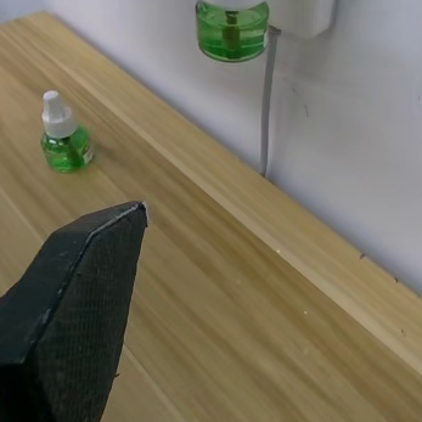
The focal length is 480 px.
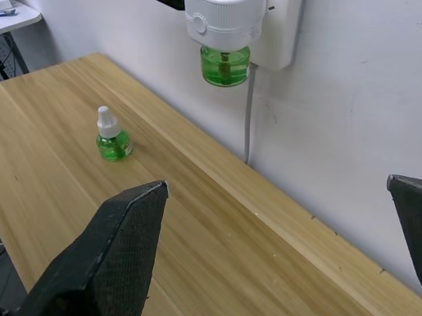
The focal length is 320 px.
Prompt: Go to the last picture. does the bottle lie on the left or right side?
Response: left

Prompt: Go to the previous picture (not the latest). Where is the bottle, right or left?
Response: left

